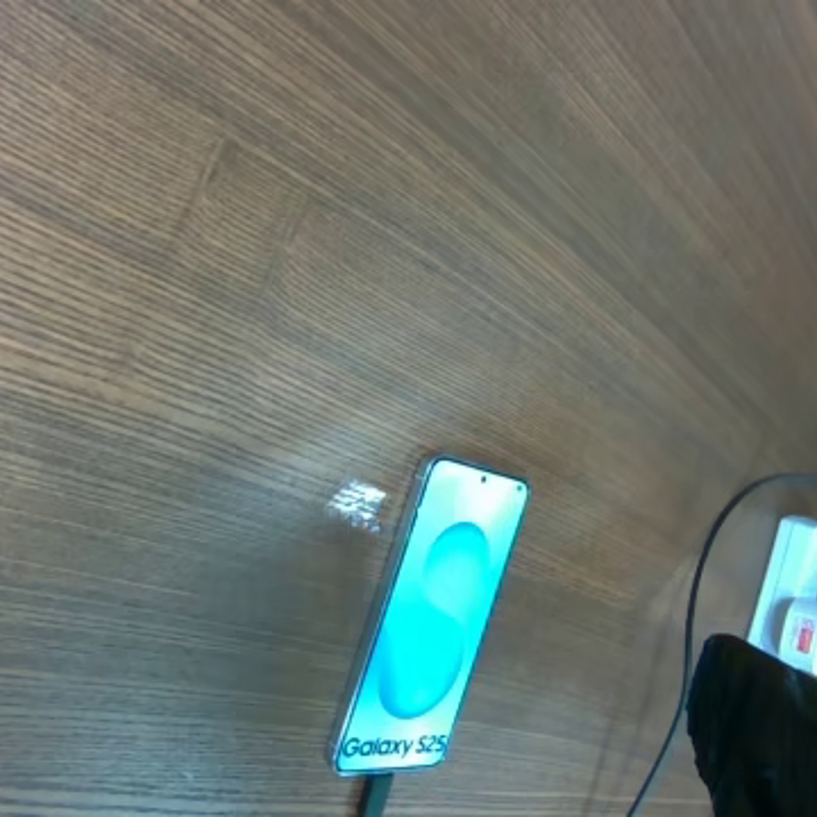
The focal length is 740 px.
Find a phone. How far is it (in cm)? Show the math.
Position in the image: (464, 520)
Edges: (379, 772), (479, 465)
Size in pixels = sqrt((479 - 379)**2 + (772 - 465)**2) = 323 px
Physical size ~ 14.5 cm
Depth = focal length * physical size / size in pixels = 740 * 14.5 / 323 = 33.2 cm
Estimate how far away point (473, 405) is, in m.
0.33
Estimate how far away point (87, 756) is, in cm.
25.2
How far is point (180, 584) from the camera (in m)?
0.26
